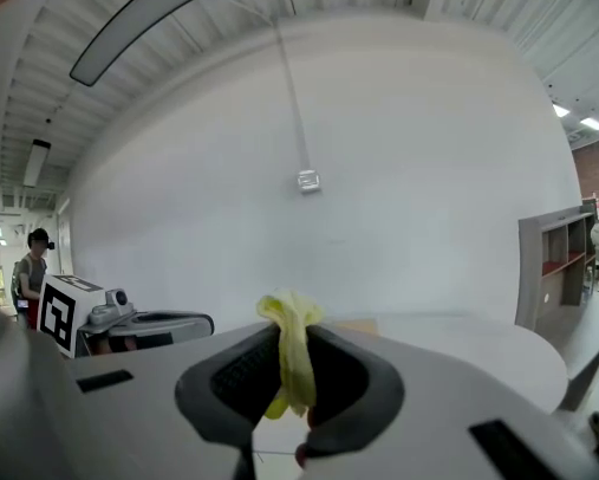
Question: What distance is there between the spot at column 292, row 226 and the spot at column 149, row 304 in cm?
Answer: 110.6

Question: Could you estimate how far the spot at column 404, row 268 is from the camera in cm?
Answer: 66.2

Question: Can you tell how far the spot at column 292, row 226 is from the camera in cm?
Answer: 74.3

